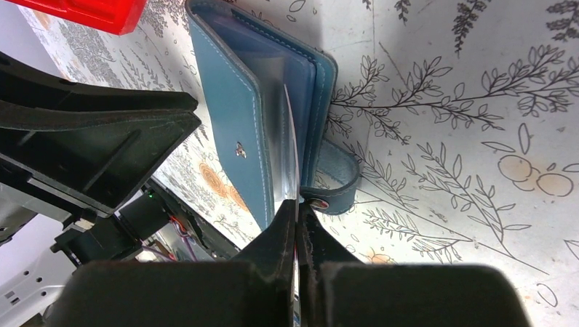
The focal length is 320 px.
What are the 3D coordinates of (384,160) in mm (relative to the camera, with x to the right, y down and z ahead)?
(39, -1, 129)

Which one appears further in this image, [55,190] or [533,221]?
[55,190]

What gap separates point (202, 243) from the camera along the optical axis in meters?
0.496

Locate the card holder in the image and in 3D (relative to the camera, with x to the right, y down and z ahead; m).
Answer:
[228,127], at (-0.031, -0.018, 0.161)

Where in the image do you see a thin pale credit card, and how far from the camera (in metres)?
(291, 134), 0.134 metres

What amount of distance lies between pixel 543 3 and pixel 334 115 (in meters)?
0.078

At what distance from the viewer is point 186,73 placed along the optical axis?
214mm

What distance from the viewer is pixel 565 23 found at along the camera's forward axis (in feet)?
0.221

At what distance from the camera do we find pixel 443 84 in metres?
0.094

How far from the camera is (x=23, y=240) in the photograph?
0.419 metres

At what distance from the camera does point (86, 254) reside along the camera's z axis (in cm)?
43.1

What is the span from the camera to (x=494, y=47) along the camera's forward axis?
7.9 cm

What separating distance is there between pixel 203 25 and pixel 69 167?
122 millimetres

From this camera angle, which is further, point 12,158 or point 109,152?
point 109,152

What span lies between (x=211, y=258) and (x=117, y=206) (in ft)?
1.153

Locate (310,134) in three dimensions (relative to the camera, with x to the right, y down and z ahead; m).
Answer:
(0.009, -0.013, 0.143)

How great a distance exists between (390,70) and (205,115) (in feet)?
0.515

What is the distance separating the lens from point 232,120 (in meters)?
0.151

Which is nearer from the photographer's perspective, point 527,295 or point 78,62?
point 527,295
